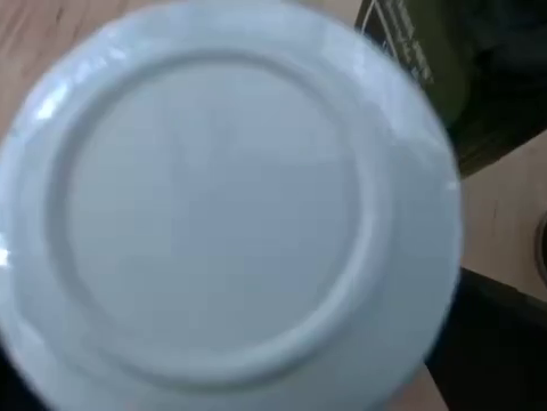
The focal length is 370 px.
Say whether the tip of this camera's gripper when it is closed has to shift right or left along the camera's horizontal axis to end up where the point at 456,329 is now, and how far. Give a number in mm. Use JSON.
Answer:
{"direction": "right", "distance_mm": 39}

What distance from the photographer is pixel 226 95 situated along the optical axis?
60 millimetres

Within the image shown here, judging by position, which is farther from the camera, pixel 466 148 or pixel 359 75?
pixel 466 148

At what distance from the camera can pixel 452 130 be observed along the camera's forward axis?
8.0 centimetres

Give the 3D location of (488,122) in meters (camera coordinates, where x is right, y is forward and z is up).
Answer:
(0.043, 0.077, 0.016)

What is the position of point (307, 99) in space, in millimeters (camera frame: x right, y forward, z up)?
(5, 61, 17)

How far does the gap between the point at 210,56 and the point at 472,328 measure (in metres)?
0.074

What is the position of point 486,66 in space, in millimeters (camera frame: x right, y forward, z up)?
(35, 65, 23)

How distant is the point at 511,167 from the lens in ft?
0.469

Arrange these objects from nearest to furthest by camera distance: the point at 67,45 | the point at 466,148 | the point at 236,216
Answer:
1. the point at 236,216
2. the point at 466,148
3. the point at 67,45

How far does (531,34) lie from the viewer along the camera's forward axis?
64 millimetres

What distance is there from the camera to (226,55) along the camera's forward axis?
6.0cm

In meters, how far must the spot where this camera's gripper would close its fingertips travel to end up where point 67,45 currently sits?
0.137

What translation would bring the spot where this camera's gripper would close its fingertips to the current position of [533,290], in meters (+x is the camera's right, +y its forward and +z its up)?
(0.086, 0.023, -0.010)

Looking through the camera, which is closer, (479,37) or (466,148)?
(479,37)

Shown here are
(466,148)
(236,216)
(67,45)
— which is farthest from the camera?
(67,45)

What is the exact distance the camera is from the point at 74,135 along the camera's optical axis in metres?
0.058

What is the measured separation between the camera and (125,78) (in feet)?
0.195

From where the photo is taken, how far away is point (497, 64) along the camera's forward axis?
0.064 metres

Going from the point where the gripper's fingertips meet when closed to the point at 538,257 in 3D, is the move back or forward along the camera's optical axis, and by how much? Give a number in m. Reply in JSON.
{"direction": "forward", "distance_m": 0.024}

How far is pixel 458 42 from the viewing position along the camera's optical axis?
2.68 inches

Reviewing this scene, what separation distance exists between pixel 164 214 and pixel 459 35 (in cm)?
5.9

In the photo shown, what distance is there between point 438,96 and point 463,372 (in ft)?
0.192

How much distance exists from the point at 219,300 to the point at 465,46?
0.196ft

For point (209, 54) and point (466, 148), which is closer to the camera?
point (209, 54)
